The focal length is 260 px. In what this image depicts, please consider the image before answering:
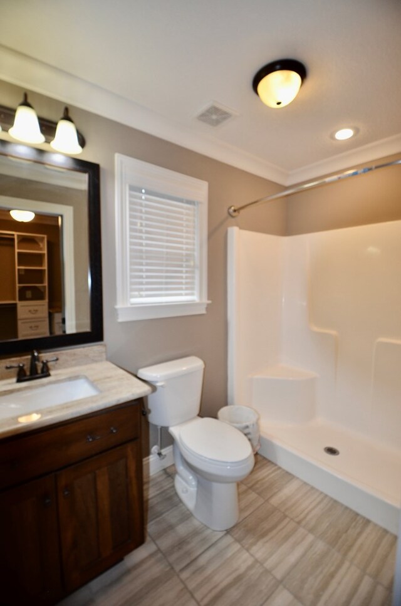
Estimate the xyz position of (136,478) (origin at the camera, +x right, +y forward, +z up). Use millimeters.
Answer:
(-298, 1220, -815)

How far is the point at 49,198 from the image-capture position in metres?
1.39

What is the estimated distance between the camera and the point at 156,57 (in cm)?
126

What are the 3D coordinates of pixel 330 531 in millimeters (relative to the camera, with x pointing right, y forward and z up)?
(728, 1471, -1281)

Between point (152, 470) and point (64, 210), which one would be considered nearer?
point (64, 210)

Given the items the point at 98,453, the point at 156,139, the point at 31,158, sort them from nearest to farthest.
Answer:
1. the point at 98,453
2. the point at 31,158
3. the point at 156,139

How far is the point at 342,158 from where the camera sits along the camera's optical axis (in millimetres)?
2254

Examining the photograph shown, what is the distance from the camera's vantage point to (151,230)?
1.78m

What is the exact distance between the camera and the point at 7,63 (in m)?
1.23

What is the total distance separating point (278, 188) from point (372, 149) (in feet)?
2.65

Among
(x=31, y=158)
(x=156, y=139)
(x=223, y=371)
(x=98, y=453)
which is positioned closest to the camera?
(x=98, y=453)

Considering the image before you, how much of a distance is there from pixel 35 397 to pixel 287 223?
264 centimetres

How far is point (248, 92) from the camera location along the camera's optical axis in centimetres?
147

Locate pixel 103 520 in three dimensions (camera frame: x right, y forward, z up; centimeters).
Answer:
(-42, 113, -94)

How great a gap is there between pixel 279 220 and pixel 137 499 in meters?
2.56

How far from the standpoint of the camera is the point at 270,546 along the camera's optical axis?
1387 mm

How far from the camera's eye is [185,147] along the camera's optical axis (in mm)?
1887

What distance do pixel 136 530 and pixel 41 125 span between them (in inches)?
80.8

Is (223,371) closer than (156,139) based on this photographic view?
No

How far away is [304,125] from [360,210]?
0.90m

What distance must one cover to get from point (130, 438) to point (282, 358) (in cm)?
193

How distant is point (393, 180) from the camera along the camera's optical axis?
2.04 metres

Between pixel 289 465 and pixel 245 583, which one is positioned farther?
pixel 289 465
